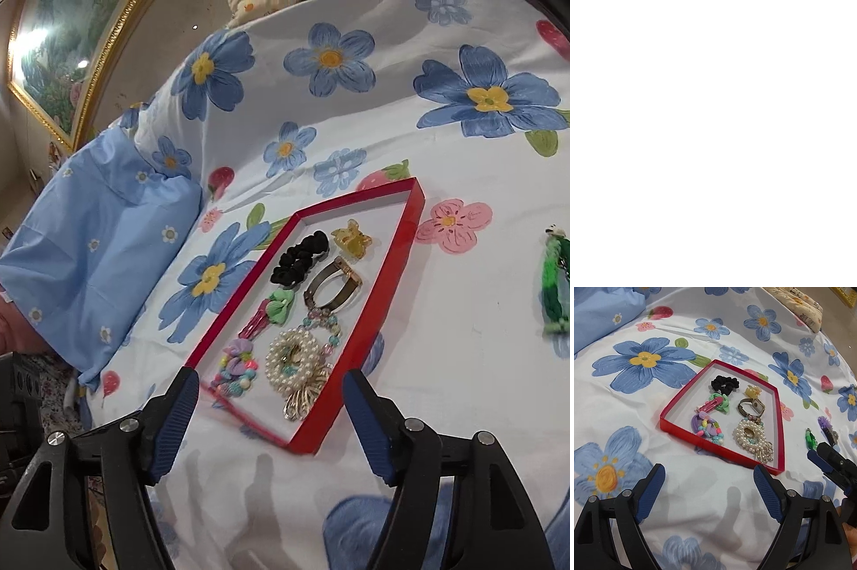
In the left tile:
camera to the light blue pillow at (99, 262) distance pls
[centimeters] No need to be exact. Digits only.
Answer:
69
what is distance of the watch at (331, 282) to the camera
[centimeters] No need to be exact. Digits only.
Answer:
27
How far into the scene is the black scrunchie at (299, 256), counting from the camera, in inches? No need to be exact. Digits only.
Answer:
13
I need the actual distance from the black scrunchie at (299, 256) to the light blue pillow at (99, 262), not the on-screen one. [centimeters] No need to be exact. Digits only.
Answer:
65
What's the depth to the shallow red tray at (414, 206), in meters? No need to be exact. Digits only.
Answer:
0.23
